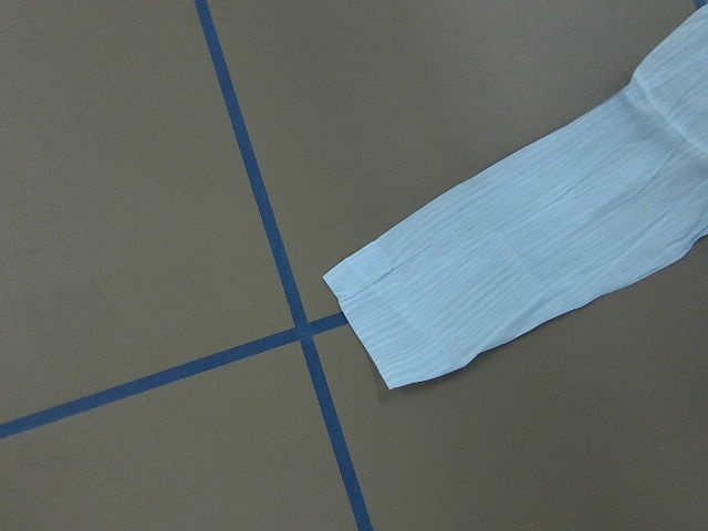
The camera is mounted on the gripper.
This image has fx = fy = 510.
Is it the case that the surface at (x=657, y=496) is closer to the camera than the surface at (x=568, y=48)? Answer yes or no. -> yes
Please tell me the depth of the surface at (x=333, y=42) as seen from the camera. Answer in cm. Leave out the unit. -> 41.7
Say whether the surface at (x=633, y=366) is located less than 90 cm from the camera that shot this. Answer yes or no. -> yes
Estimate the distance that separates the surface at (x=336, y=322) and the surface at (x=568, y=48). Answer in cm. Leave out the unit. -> 29.1
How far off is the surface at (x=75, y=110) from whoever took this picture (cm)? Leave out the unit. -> 40.4
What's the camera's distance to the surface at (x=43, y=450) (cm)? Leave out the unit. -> 35.8
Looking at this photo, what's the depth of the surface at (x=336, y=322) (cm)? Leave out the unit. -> 37.7
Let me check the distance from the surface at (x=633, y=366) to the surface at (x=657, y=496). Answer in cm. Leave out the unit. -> 9.0
